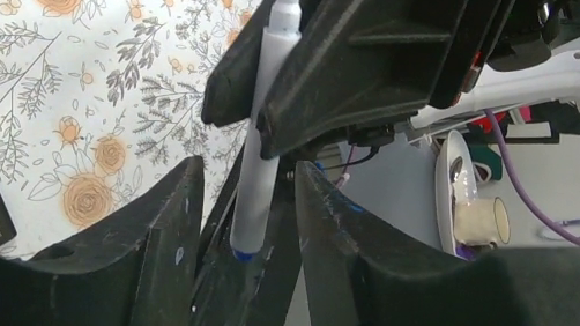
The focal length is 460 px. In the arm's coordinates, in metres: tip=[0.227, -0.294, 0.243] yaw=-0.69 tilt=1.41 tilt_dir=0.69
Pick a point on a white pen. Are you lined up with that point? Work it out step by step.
White pen: pixel (257, 180)
Going straight down, the gripper lands at: (247, 167)
Offset right in the image ≈ -0.009 m (as if seen from straight overhead; perspective puts the point's pixel right of the landing spot)
Offset up in the image ≈ -0.009 m
Image right, in the arm's axes = (cos(yaw), sin(yaw)) = (cos(-0.69), sin(-0.69)) = (0.771, -0.637)
Image up, in the arm's axes = (-sin(yaw), cos(yaw)) = (0.637, 0.771)
Move = offset right × image right + offset up × image up = -0.009 × (0.771, -0.637) + (-0.009) × (0.637, 0.771) = (-0.013, -0.001) m
Goal = tip + move = (0.227, -0.294) + (-0.013, -0.001) = (0.214, -0.295) m
Distance to move = √((-0.013)² + (-0.001)²) = 0.013 m
Lined up (within 0.02 m)? 0.013 < 0.02, so yes
